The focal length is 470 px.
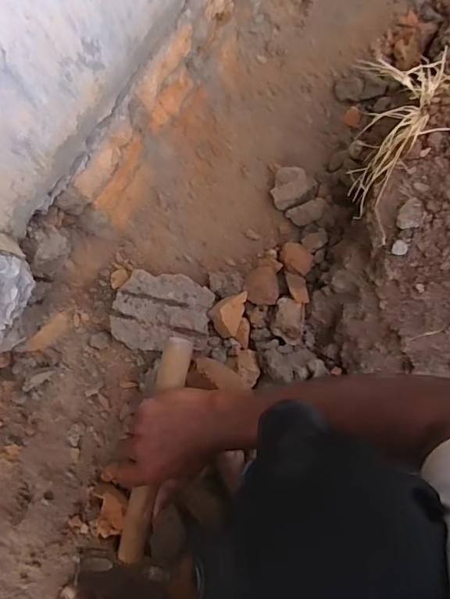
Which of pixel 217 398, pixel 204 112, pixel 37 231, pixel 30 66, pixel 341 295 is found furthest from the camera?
pixel 204 112

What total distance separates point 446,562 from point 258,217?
58.5cm

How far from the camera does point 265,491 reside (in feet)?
0.975

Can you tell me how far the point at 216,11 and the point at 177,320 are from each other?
1.409 feet

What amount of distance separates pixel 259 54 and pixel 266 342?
476 millimetres

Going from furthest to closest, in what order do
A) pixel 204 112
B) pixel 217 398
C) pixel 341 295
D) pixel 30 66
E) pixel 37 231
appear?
pixel 204 112 → pixel 341 295 → pixel 37 231 → pixel 217 398 → pixel 30 66

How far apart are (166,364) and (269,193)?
0.366 meters

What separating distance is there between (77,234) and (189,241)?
17.6 centimetres

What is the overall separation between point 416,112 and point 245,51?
1.127ft

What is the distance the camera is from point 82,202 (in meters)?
0.608

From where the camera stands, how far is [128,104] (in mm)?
569

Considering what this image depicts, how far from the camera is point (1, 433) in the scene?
0.721m

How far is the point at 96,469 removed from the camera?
725 mm

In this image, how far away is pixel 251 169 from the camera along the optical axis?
770 mm

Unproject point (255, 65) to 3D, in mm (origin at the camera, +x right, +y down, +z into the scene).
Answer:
(49, -386, 774)

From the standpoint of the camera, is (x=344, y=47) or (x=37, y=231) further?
(x=344, y=47)

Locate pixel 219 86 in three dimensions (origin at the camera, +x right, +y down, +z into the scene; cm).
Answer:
(-1.0, -35.0, 77.1)

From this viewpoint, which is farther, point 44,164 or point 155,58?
point 155,58

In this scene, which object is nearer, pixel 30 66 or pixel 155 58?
pixel 30 66

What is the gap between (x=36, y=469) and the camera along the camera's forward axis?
73.4cm

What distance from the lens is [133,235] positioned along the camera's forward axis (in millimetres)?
752

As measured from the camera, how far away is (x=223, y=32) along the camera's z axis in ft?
2.302

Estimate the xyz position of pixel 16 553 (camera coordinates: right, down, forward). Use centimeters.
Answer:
(-31.6, 38.7, 71.5)
